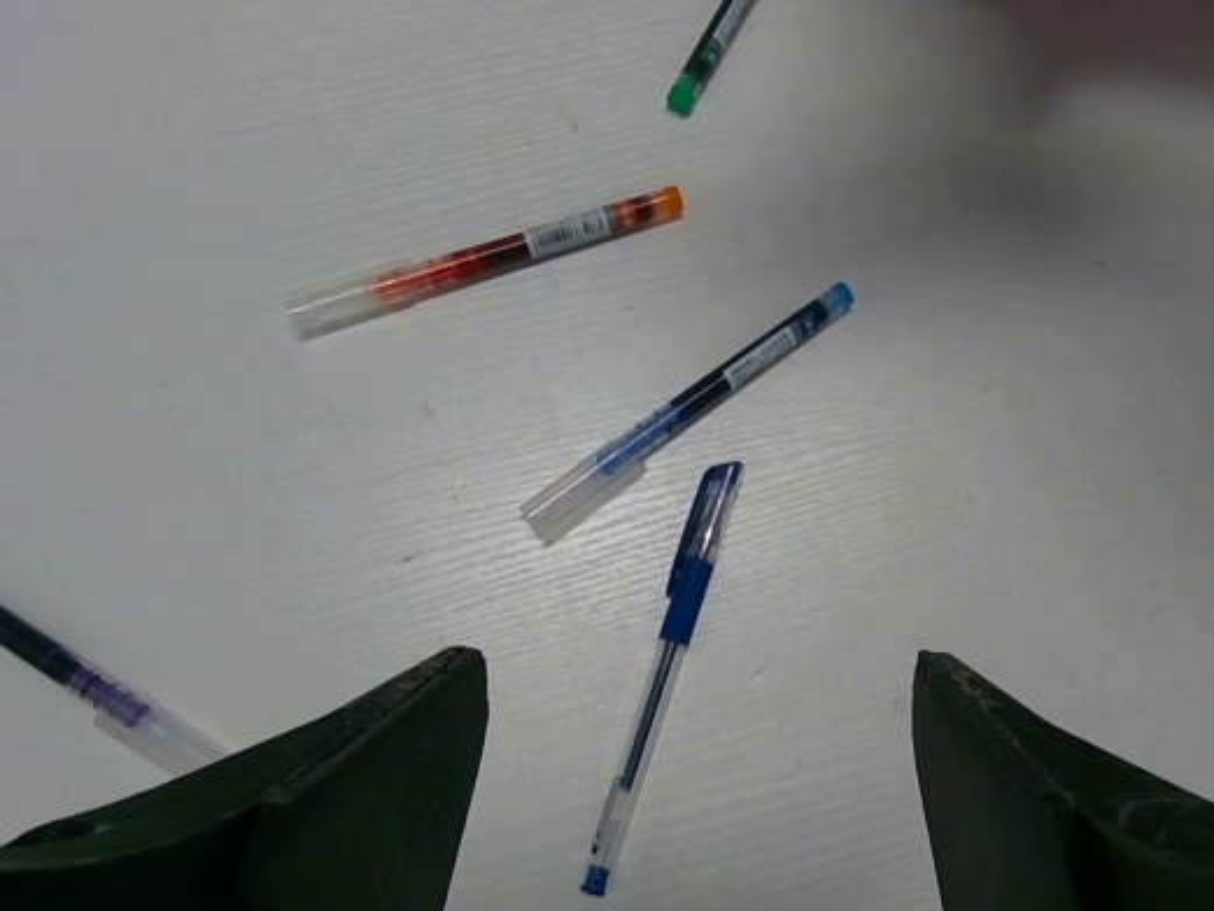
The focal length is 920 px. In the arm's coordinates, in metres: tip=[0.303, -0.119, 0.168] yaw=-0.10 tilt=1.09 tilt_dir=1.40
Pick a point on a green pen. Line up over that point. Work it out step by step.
Green pen: pixel (681, 94)
Where the gripper would land: (652, 711)
Gap right in the image: about 0.004 m
Gap up in the image: about 0.225 m
Image right, in the arm's axes = (cos(yaw), sin(yaw)) = (cos(-0.10), sin(-0.10)) = (0.995, -0.100)
Image up, in the arm's axes = (-sin(yaw), cos(yaw)) = (0.100, 0.995)
Move = gap right * image right + gap up * image up = 0.004 * (0.995, -0.100) + 0.225 * (0.100, 0.995) = (0.026, 0.223) m
Target = tip + move = (0.303, -0.119) + (0.026, 0.223) = (0.329, 0.104) m
Distance to move = sqrt(0.026^2 + 0.223^2) = 0.225 m
Lined up already (within 0.02 m)? 0.225 >= 0.02, so no
